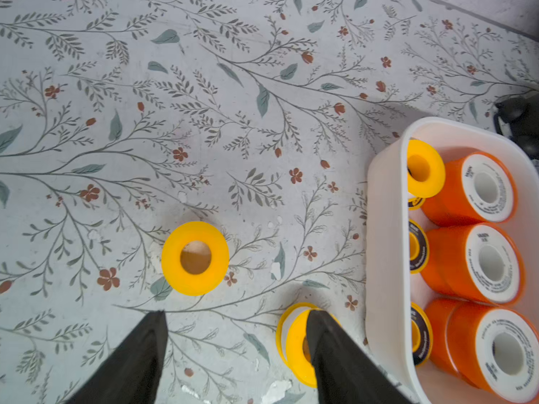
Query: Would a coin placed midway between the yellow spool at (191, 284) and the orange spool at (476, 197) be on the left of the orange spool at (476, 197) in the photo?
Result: yes
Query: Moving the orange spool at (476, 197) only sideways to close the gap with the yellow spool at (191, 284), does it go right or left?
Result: left
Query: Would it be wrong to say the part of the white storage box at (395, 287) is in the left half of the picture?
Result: yes
